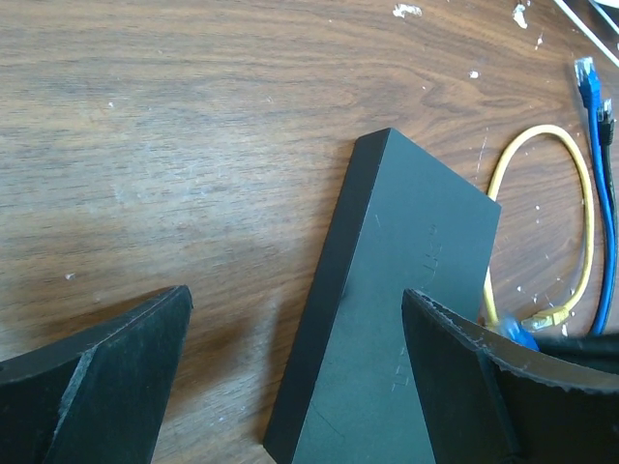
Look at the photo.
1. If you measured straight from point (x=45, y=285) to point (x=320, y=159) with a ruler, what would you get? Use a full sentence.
A string stretched from point (x=45, y=285) to point (x=320, y=159) would measure 4.9 in.
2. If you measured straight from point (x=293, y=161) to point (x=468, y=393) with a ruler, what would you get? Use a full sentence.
A string stretched from point (x=293, y=161) to point (x=468, y=393) would measure 4.9 in.
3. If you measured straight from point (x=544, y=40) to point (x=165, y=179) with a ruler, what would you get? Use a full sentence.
A string stretched from point (x=544, y=40) to point (x=165, y=179) would measure 12.5 in.
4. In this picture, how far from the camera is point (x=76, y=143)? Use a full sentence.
From where the picture was taken, point (x=76, y=143) is about 5.2 in away.
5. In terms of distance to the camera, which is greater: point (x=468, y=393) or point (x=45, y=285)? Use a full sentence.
Of point (x=468, y=393) and point (x=45, y=285), the one sitting further away is point (x=45, y=285).
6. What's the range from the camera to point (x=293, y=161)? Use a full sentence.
The z-distance from the camera to point (x=293, y=161) is 7.0 in.
